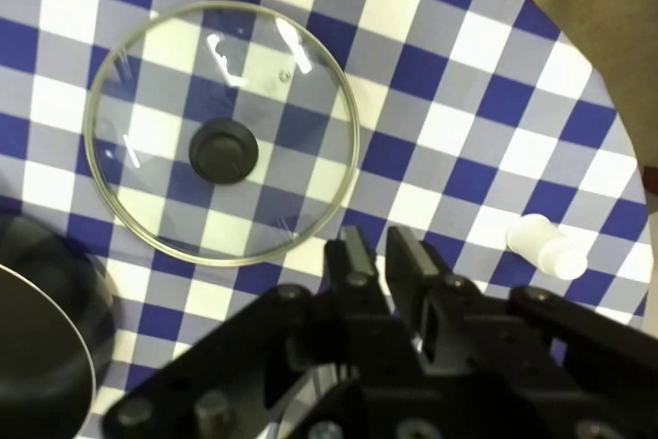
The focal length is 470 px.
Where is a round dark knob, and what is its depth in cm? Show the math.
Position in the image: (223, 143)
Opposite edges: (189, 151), (257, 151)
Apparent size = 257 - 189 = 68 px
True size ≈ 5.7 cm
Depth = focal length * true size / apparent size = 470 * 5.7 / 68 = 39.4 cm
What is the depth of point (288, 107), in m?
0.433
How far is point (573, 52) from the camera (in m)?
0.426
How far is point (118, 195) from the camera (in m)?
0.459
